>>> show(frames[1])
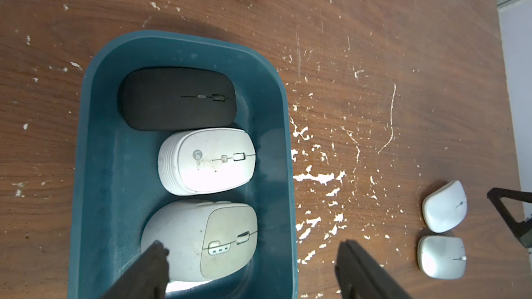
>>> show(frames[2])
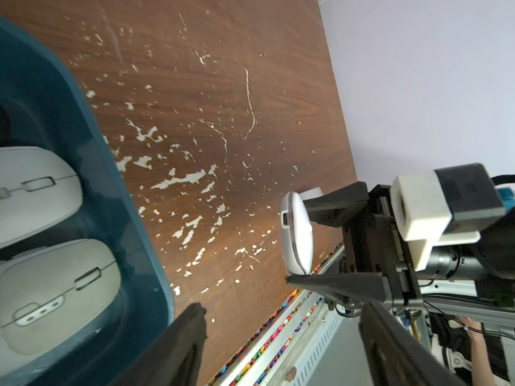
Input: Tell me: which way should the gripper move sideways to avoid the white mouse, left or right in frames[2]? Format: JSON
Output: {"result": "right"}
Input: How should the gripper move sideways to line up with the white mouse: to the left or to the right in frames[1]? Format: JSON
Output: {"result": "right"}
